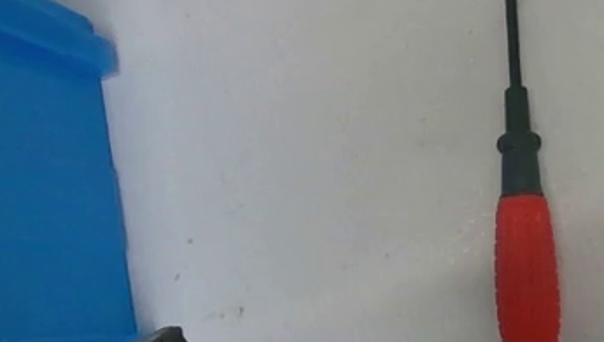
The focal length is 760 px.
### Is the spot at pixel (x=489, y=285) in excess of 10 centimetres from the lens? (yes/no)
Yes

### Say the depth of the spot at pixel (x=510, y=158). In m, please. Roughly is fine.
Roughly 0.27 metres.

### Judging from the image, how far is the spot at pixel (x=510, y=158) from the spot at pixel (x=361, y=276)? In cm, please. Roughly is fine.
About 8 centimetres.

